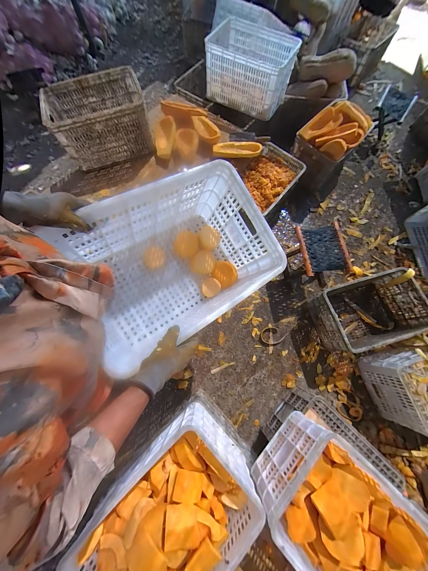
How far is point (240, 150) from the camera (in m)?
1.204
